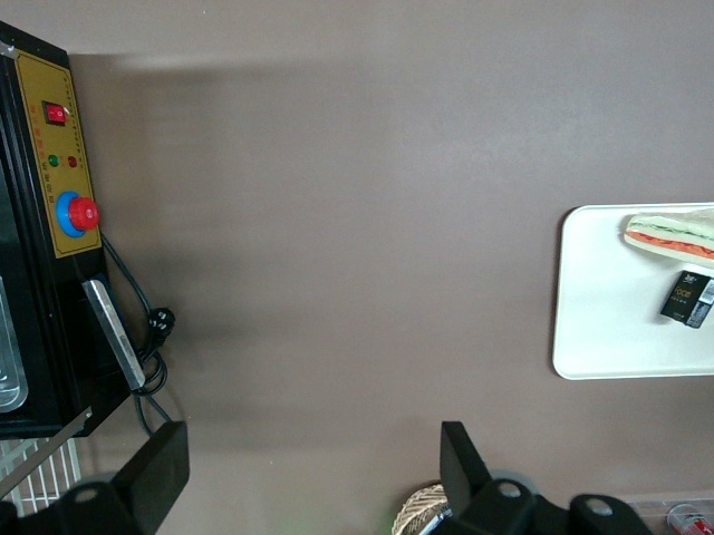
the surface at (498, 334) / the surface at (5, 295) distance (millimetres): 579
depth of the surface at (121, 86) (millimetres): 541
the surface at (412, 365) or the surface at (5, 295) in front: surface at (5, 295)
